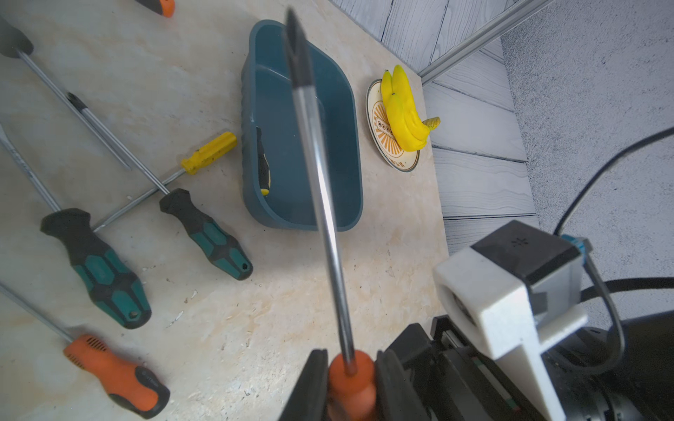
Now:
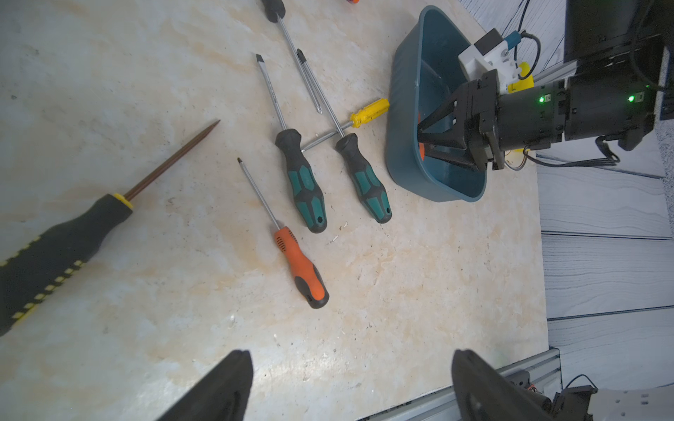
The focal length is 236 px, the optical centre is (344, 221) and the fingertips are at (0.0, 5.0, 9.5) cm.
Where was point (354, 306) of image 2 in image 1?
[220, 382]
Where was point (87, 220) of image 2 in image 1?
out of view
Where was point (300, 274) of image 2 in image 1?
[114, 390]
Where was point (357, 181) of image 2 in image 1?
[197, 243]
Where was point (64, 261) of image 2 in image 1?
out of view
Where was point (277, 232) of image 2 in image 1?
[68, 347]
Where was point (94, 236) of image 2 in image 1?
out of view
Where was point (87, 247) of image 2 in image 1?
out of view
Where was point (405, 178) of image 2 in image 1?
[267, 220]
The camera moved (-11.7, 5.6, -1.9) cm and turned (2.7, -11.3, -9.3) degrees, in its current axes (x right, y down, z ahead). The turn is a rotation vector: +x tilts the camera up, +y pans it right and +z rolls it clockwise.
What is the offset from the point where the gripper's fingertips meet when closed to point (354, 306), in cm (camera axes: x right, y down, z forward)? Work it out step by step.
In image 1: (220, 382)
Lens distortion: small
Without the rotation = (220, 382) rotated by (-2.7, 11.3, 9.3) degrees = (249, 366)
Shift in x = 249 - 354 = -105 px
Pixels from centre = 249 - 344 = -95 px
Depth = (focal length × move right - pixels from centre × move ahead) / shift = (236 × (-11.7) - (-95) × (-1.9)) / (-105) = (-2761.2 - 180.5) / (-105) = -2941.7 / (-105) = 28.0 cm
Right of the camera ≈ 1.2 cm
Down from the camera ≈ 9.3 cm
From the fingertips = (right, down, depth) - fingertips = (1.2, 9.3, 28.0) - (0.0, 5.0, 9.5) = (1.2, 4.3, 18.5) cm
If I closed now, would that point be between the fingertips? no
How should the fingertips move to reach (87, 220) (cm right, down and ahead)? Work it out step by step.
In image 1: out of view, so can't triangulate
Estimated depth ≈ 15.3 cm
Right of the camera = (x - centre x) × depth / focal length = (87 - 344) × 15.3 / 236 = -16.7 cm
Down from the camera = (y - centre y) × depth / focal length = (220 - 221) × 15.3 / 236 = -0.1 cm
From the fingertips = (right, down, depth) - fingertips = (-16.7, -0.1, 15.3) - (0.0, 5.0, 9.5) = (-16.7, -5.1, 5.8) cm
If I closed now, would that point be between the fingertips? no
